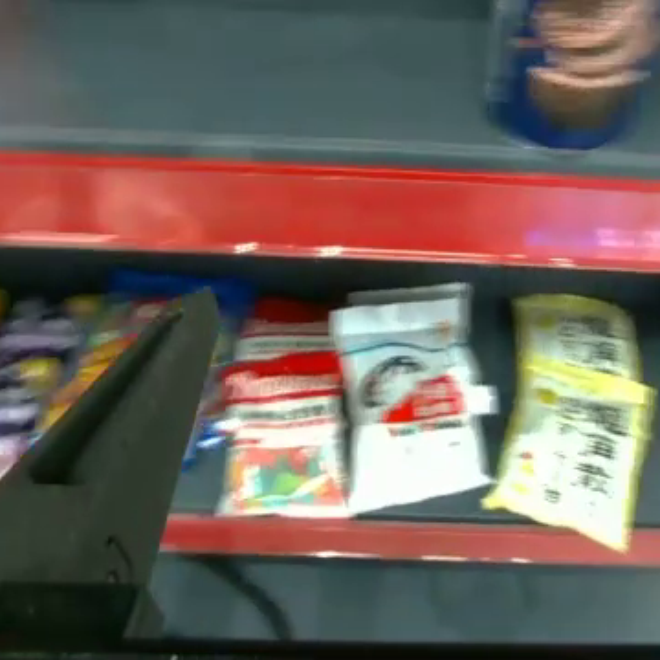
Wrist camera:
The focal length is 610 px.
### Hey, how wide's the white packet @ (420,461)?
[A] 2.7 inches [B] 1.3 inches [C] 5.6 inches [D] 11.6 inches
C

